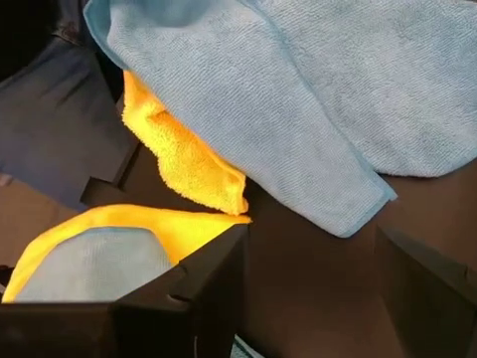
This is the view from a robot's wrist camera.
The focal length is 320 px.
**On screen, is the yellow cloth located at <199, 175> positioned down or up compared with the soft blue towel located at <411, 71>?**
Down

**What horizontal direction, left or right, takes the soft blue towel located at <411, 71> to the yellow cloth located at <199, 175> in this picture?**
Left

